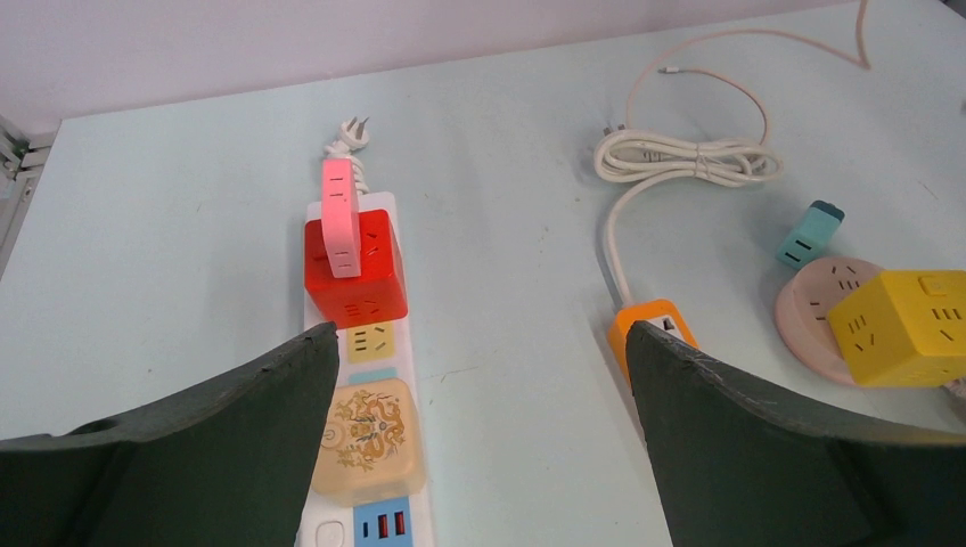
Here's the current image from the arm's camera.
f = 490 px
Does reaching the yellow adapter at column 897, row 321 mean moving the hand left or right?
right
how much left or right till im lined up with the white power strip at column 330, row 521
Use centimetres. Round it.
9 cm left
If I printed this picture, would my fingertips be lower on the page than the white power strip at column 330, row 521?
no
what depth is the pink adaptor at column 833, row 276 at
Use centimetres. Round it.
roughly 38 cm
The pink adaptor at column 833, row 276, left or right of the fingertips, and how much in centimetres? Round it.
27 cm right
